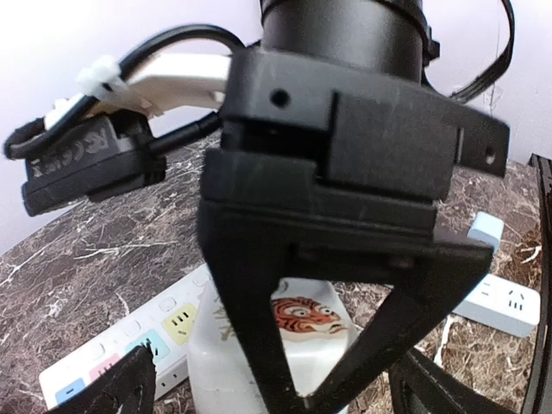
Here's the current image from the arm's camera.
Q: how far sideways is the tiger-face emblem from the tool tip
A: That's 0.010 meters right.
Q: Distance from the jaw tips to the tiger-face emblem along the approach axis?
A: 0.012 meters.
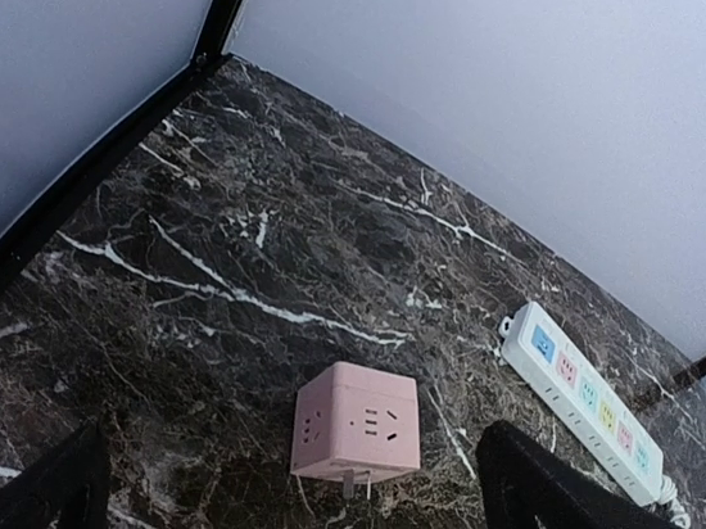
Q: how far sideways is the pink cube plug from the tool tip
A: That's 0.034 meters right.
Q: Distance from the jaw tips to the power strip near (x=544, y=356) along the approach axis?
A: 0.225 meters.
